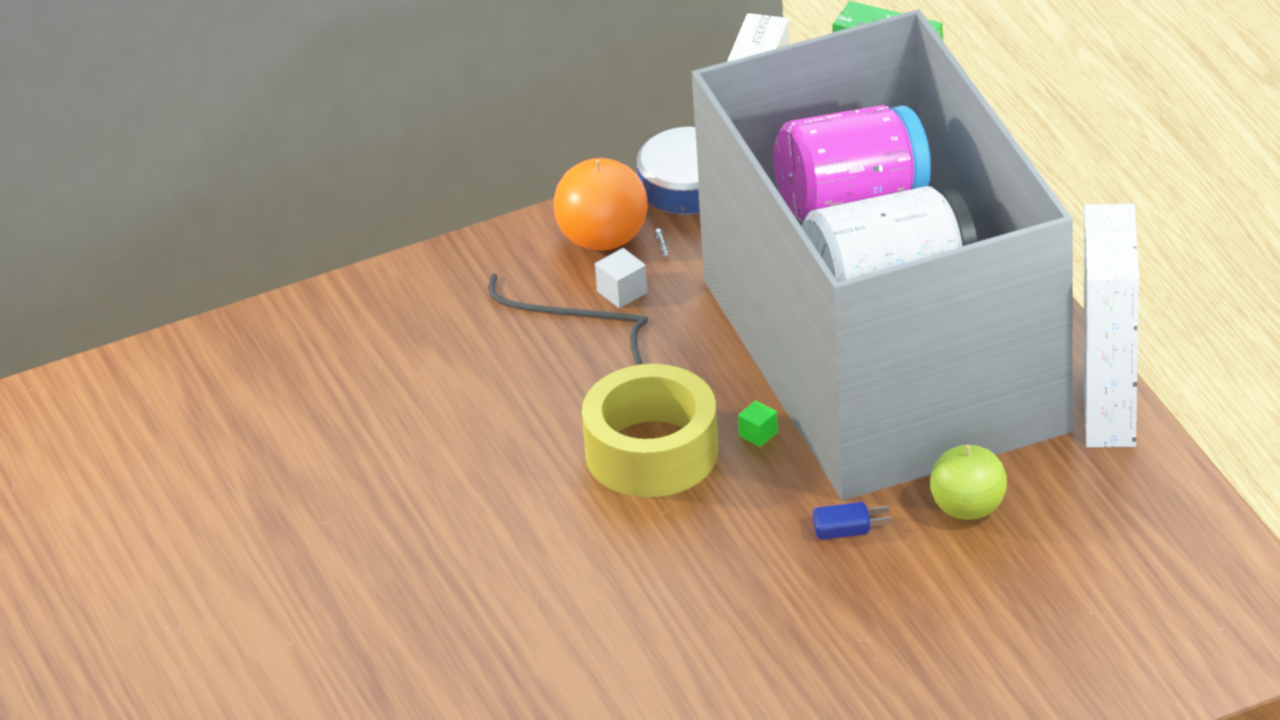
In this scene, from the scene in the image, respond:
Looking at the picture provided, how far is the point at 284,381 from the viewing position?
13.348 ft

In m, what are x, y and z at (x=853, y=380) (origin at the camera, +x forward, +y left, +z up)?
(3.846, -0.166, -0.016)

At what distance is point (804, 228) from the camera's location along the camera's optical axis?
3.953 meters

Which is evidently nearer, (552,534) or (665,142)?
(552,534)

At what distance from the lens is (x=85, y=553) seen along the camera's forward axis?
392.2 cm

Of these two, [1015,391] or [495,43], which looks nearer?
[1015,391]

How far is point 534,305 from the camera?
4116 mm

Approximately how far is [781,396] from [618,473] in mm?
165

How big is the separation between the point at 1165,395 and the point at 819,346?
1.210 meters

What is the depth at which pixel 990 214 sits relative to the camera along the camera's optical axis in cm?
399.9

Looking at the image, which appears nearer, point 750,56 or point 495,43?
point 750,56

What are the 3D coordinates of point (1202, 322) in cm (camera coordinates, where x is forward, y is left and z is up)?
(508.9, -57.9, 3.9)

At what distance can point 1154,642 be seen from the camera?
148.85 inches

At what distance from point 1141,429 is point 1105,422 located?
4.5 centimetres

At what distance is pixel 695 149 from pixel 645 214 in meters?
0.093

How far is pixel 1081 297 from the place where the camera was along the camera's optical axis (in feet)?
16.829

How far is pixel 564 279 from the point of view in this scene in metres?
4.149
